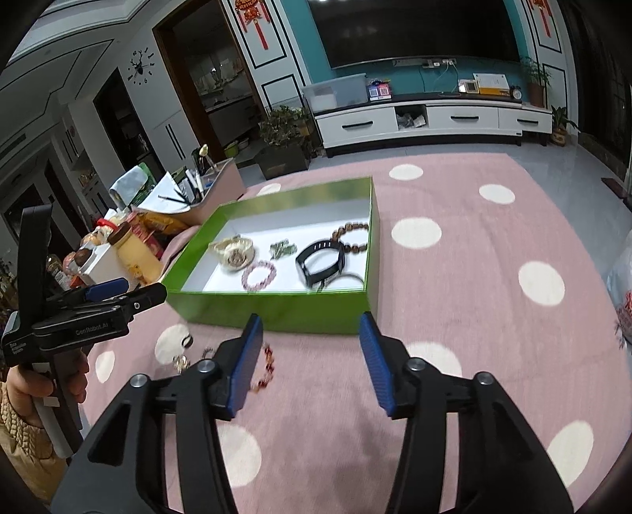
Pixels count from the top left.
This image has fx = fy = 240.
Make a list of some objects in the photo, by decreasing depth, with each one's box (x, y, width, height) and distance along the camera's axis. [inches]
- clear plastic storage box: [303, 74, 65, 40]; 58.1 in
- white tv cabinet: [315, 93, 237, 64]; 53.1 in
- yellow jar: [108, 222, 55, 63]; 15.7 in
- brown bead bracelet: [331, 222, 38, 32]; 14.1 in
- green box: [163, 177, 217, 157]; 12.9 in
- black smart band: [295, 239, 50, 49]; 11.4 in
- brown bead bracelet: [250, 343, 24, 50]; 8.7 in

